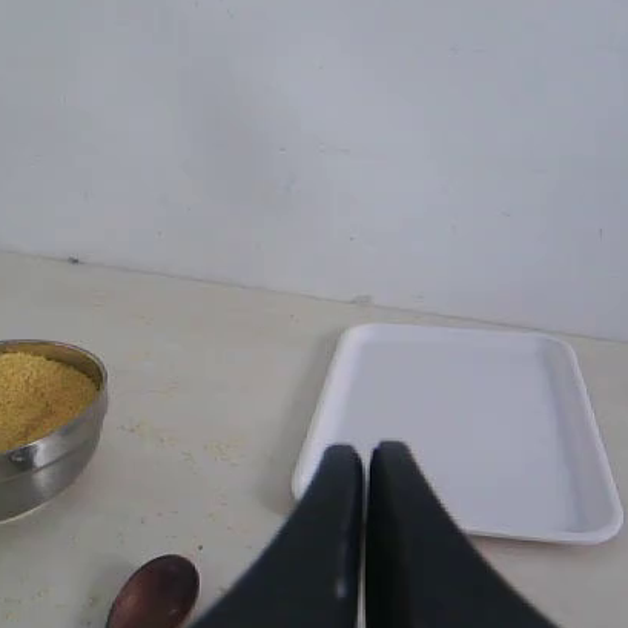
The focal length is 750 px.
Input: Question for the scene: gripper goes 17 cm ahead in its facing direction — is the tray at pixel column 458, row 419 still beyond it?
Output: yes
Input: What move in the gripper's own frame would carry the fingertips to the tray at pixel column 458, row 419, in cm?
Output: 6.8 cm to the right / 20.5 cm down / 38.2 cm forward
